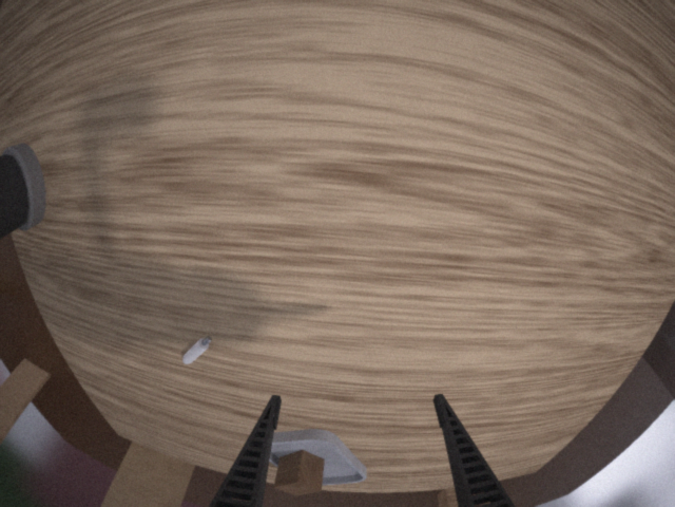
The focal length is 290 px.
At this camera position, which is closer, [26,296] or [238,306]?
[238,306]

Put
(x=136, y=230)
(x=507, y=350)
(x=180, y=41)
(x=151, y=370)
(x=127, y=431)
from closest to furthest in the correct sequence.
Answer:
(x=180, y=41), (x=136, y=230), (x=507, y=350), (x=151, y=370), (x=127, y=431)

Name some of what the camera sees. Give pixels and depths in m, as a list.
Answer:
- plug [196, 350]: 0.229 m
- block [300, 473]: 0.280 m
- tray [331, 458]: 0.319 m

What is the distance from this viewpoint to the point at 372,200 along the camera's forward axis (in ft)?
0.57

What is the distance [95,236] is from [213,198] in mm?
134

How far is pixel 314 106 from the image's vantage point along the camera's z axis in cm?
15.1

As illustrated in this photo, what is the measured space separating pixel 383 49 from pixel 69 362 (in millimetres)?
553

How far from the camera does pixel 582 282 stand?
19.1cm

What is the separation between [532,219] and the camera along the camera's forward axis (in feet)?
0.56

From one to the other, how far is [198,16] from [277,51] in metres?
0.06

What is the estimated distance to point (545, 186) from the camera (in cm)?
16.1

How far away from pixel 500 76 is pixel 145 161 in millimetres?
237

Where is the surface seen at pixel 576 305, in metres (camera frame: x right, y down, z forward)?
(0.215, 0.047, 0.201)

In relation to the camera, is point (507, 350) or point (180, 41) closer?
point (180, 41)

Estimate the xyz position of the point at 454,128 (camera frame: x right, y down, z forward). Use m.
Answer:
(0.068, -0.073, 0.151)

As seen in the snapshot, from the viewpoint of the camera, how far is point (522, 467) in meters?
0.36

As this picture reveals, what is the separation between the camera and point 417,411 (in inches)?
10.46

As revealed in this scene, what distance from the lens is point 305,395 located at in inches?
10.24
